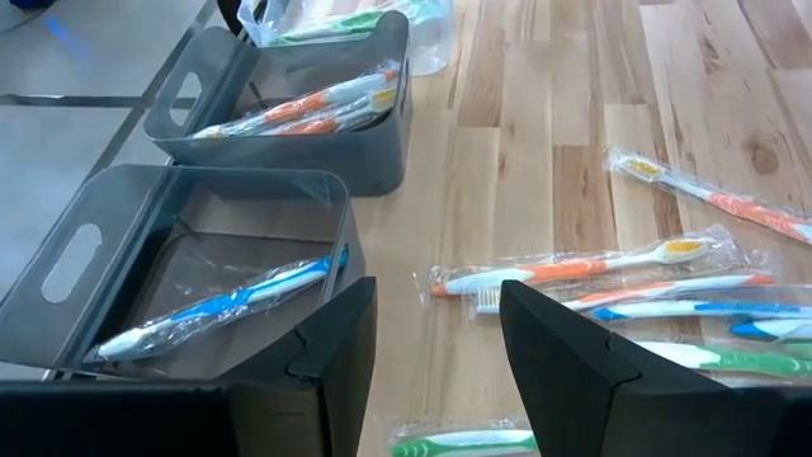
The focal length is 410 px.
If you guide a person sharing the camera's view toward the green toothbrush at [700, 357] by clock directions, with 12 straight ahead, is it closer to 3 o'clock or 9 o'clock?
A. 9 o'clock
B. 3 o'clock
B

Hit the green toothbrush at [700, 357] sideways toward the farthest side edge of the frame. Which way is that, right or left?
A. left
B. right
A

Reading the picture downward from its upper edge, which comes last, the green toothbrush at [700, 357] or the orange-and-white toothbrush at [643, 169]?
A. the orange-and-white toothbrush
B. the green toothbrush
B

